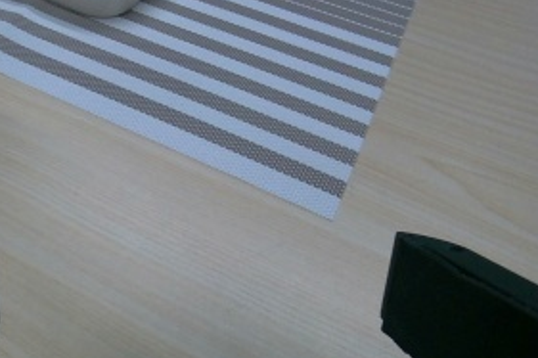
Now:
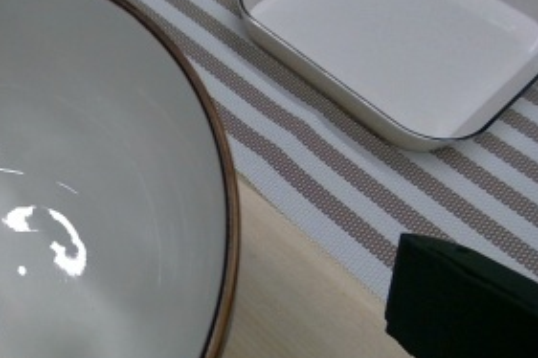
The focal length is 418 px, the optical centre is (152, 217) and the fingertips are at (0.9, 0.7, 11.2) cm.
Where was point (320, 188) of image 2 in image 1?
[50, 59]
